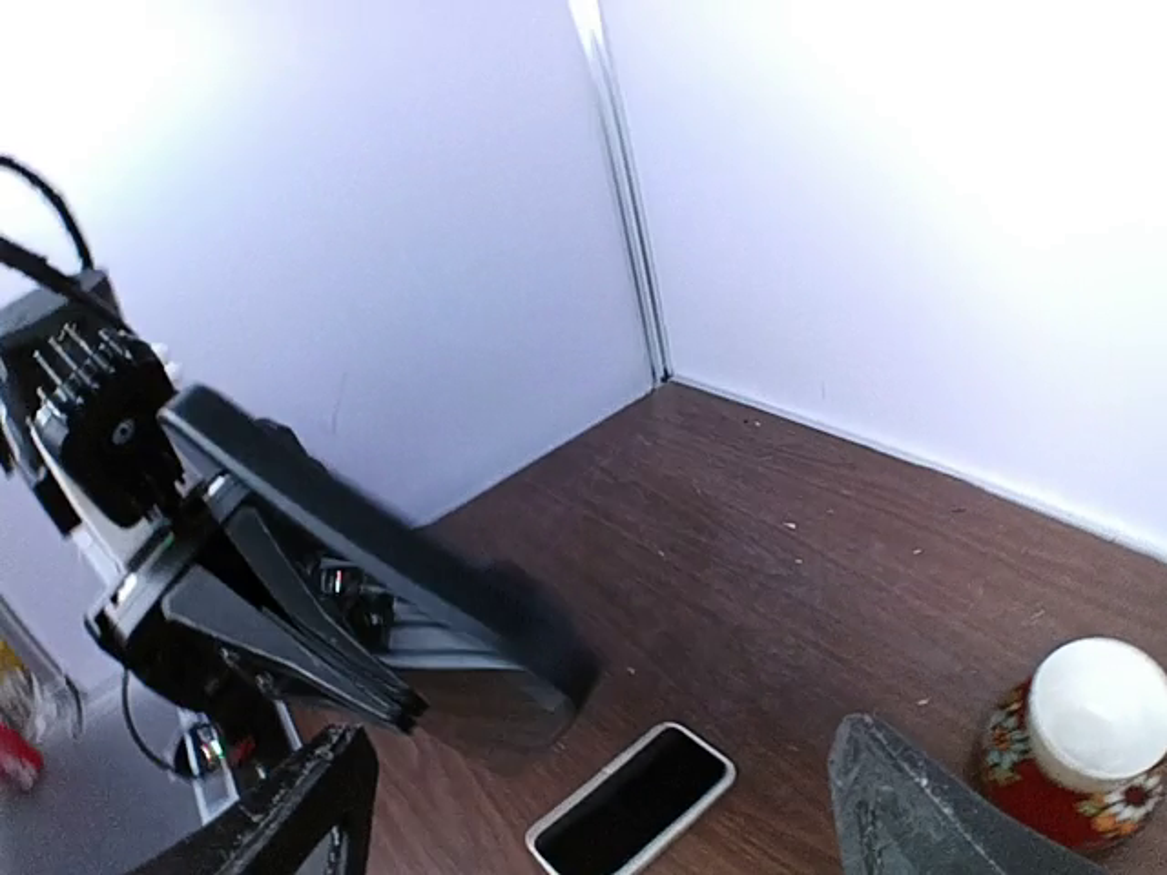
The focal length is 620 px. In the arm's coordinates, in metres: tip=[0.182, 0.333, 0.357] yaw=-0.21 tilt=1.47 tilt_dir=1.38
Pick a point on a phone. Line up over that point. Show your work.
Phone: pixel (622, 819)
Where the gripper would land: below the picture
Gap right in the picture ~ -0.052 m
Gap up in the picture ~ 0.143 m
Picture right, in the arm's axes = (cos(yaw), sin(yaw)) = (cos(-0.21), sin(-0.21)) = (0.978, -0.208)
Picture up, in the arm's axes = (-sin(yaw), cos(yaw)) = (0.208, 0.978)
Move = gap right * picture right + gap up * picture up = -0.052 * (0.978, -0.208) + 0.143 * (0.208, 0.978) = (-0.021, 0.151) m
New position = tip + move = (0.182, 0.333) + (-0.021, 0.151) = (0.161, 0.484) m
Distance to move = sqrt((-0.021)**2 + 0.151**2) = 0.152 m
Lined up to begin with (within 0.02 m)? 0.152 >= 0.02, so no
